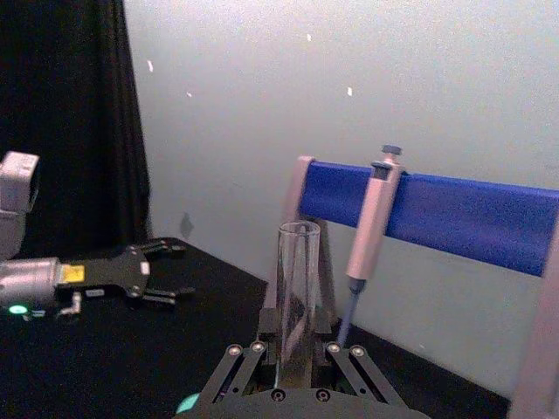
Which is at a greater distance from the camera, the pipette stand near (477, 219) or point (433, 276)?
point (433, 276)
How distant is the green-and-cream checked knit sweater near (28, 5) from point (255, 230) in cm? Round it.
Not in the image
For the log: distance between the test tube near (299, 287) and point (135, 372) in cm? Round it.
40
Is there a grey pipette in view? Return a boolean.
True
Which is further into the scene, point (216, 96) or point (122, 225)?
point (122, 225)
